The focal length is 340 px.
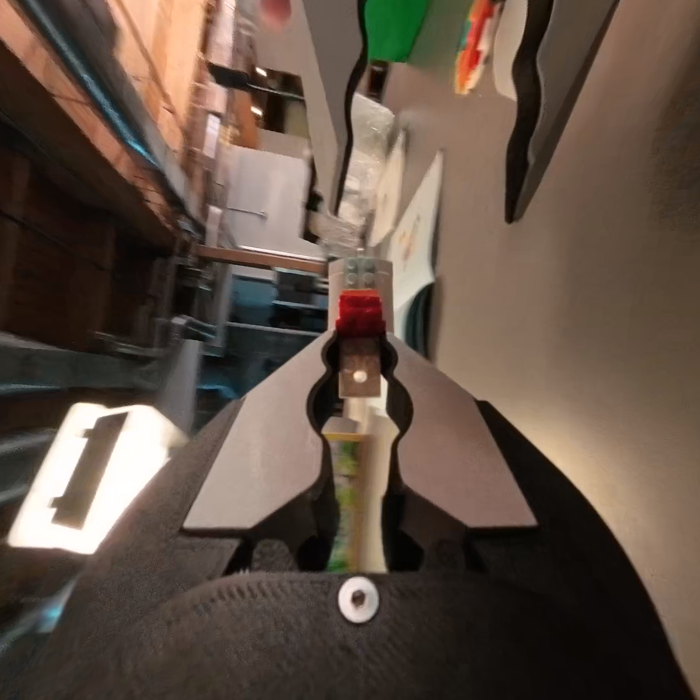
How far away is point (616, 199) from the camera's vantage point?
12.0cm

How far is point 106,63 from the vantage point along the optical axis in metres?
2.752

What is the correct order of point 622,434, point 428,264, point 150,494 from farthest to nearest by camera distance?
point 428,264
point 622,434
point 150,494

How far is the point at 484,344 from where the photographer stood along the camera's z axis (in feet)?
0.646

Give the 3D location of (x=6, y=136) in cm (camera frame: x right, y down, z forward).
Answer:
(-256.8, -159.2, 276.7)

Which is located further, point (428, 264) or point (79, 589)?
point (428, 264)

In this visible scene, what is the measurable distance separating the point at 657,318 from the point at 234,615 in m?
0.131

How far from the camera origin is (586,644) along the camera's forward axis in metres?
0.042

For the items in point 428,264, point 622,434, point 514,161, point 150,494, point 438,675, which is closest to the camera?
point 438,675

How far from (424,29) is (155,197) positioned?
546.5 centimetres

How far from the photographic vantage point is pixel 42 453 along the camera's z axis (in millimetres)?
2678

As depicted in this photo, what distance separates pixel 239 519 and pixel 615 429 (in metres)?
0.118

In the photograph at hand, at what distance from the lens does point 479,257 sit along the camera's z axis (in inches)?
8.63

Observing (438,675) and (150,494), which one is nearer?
(438,675)

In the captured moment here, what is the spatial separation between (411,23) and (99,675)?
0.645 m

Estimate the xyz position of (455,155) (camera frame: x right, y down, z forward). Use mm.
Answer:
(88, -158, 284)

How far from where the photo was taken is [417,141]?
0.418 meters

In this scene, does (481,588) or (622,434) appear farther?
(622,434)

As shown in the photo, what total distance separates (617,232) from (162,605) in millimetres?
162

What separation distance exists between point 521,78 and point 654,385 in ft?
0.358

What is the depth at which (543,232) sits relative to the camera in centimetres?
15.8

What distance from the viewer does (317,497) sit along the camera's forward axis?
0.068 meters

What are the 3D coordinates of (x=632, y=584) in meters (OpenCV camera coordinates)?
(0.047, 0.039, 0.051)
